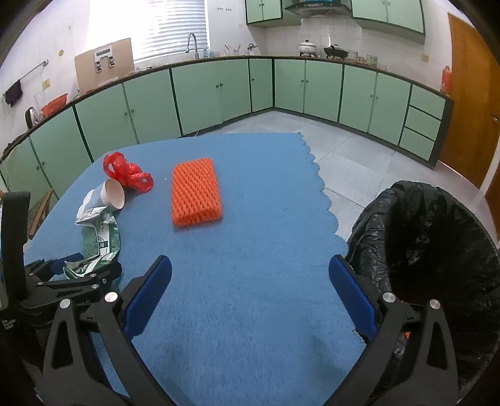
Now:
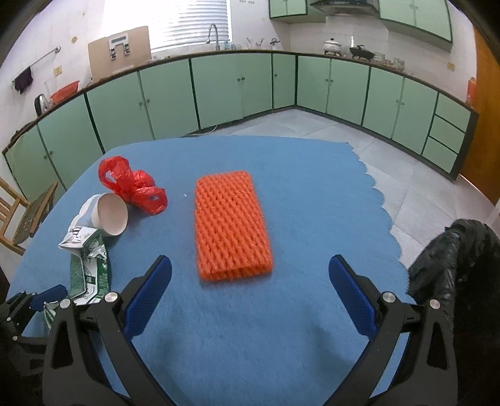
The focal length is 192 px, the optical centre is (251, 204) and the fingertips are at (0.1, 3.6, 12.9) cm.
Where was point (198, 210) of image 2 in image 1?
[173, 184]
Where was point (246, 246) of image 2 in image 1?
[202, 199]
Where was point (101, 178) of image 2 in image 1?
[105, 168]
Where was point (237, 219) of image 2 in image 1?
[198, 186]
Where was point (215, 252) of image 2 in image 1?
[183, 205]
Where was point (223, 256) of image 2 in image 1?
[187, 207]
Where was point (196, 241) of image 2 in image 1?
[172, 202]
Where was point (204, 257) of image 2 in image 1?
[176, 209]
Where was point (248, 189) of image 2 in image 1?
[209, 168]
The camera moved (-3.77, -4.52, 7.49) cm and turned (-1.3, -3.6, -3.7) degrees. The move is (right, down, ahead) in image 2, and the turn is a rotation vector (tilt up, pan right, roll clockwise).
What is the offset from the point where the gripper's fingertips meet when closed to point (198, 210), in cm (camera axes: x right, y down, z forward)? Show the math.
Match in image 1: (173, 184)
Lens distortion: too large to triangulate
Depth by eye: about 17.9 cm
Right of the camera: about -5.1 cm
Down from the camera: about 0.6 cm
Offset = (right, down, depth) - fingertips = (-5.1, 0.6, 17.9) - (0.1, 3.6, 12.9) = (-5.2, -3.0, 5.0) cm
Would the fingertips close on that exact spot? no
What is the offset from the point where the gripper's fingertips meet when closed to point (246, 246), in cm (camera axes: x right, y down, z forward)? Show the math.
Match in image 1: (202, 199)
Lens distortion: small
Corrected for the turn = (202, 199) rotated by (1.3, 3.6, 3.7) degrees = (215, 192)
Disparity in y = 192 - 246 = -54 px
Pixels from centre = 192 - 204 = -12 px
Depth = (focal length * move down - pixels from centre * move ahead) / disparity = (192 * (-4.52) - (-12) * 7.49) / (-54) = (-867.84 - (-89.88)) / (-54) = -777.96 / (-54) = 14.4 cm
Right of the camera: about -0.4 cm
Down from the camera: about 3.3 cm
Offset = (right, down, depth) - fingertips = (-0.4, 3.3, 14.4) - (0.1, 3.6, 12.9) = (-0.5, -0.3, 1.5) cm
Would the fingertips close on that exact spot? no
